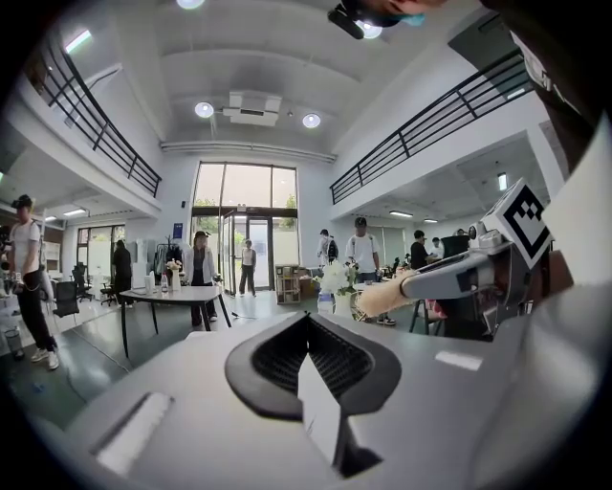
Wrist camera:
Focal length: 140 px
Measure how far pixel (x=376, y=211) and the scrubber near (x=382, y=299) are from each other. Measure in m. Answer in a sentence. That's roughly 5.13 m.
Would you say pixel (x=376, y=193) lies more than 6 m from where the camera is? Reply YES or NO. NO
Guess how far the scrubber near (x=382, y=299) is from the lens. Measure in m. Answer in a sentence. It's roughly 0.15 m from the lens.
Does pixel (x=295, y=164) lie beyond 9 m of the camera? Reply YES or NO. NO
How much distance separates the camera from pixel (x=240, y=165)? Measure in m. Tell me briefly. Close to 4.43 m.
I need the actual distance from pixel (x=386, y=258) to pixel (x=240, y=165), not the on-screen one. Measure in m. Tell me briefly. Approximately 6.39 m.
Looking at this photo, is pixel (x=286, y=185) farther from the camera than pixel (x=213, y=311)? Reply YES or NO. YES
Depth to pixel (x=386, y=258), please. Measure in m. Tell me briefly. Around 5.14 m.
